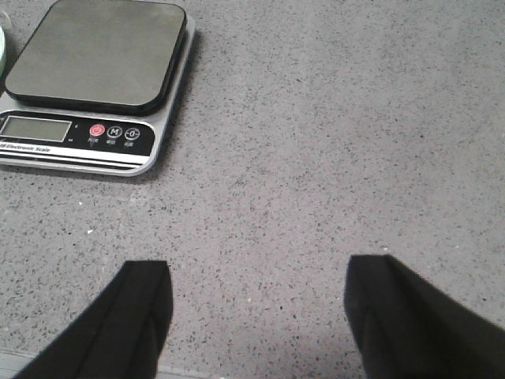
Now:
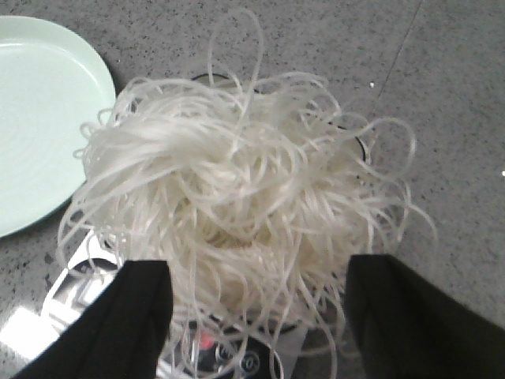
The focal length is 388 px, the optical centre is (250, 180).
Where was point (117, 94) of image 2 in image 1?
[8, 38]
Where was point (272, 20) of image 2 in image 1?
out of view
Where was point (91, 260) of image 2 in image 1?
[5, 112]
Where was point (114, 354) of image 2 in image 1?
on the gripper
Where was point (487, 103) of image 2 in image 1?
out of view
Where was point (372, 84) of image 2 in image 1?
out of view
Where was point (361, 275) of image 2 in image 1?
on the gripper
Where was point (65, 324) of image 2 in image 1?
out of view
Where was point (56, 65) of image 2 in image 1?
out of view
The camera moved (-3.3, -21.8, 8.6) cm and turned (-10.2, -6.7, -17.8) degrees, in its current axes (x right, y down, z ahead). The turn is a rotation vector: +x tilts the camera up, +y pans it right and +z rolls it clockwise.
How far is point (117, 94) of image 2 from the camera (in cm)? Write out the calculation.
Match in image 1: (8, 38)
Lens distortion: small
Corrected for the turn = (8, 38) rotated by (10.2, 6.7, 17.8) degrees = (112, -100)
Shift in y = -100 − 94 = -194 px
Pixels from centre = -100 − 180 = -280 px
Depth = (focal length × move down − pixels from centre × move ahead) / shift = (388 × (-21.8) − (-280) × 8.6) / (-194) = (-8458.4 − (-2408)) / (-194) = -6050.4 / (-194) = 31.2 cm
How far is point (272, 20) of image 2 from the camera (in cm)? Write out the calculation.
Match in image 1: out of view, so can't triangulate
Depth by eye ≈ 35.6 cm
